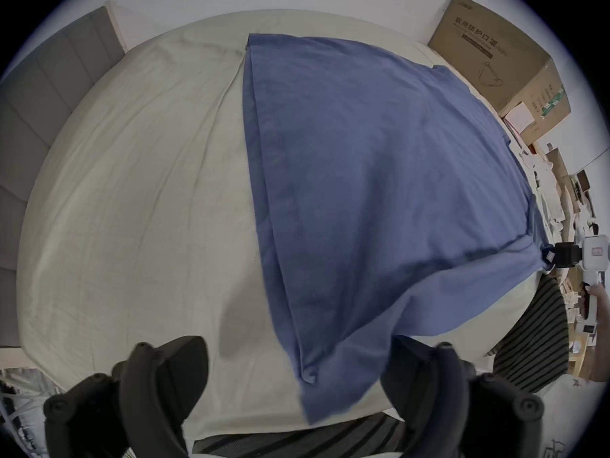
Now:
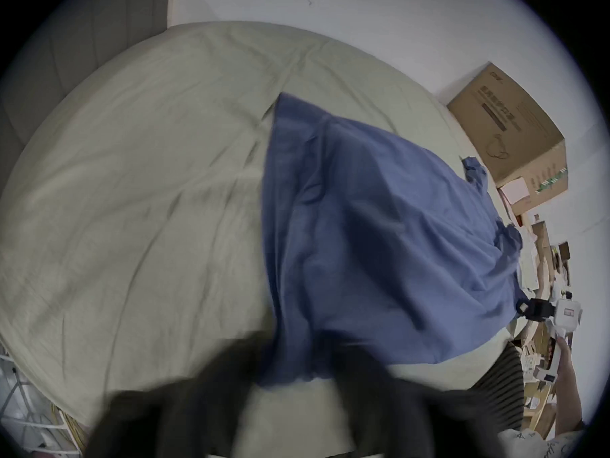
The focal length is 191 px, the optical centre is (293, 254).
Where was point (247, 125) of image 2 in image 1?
[211, 110]
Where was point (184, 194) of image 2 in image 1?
[165, 187]
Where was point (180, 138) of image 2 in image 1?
[154, 142]
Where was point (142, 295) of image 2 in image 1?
[146, 284]
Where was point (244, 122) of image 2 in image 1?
[208, 108]
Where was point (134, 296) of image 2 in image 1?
[139, 288]
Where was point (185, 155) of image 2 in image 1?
[161, 155]
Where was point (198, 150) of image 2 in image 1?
[171, 146]
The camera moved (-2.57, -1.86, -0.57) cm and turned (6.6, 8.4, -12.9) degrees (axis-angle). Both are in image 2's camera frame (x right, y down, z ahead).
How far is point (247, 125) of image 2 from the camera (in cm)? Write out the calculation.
Same point in image 1: (211, 110)
Lens distortion: too large to triangulate
Depth ≈ 15.2 cm
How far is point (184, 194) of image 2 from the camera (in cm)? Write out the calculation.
Same point in image 1: (165, 187)
Lens distortion: too large to triangulate
Depth ≈ 11.9 cm
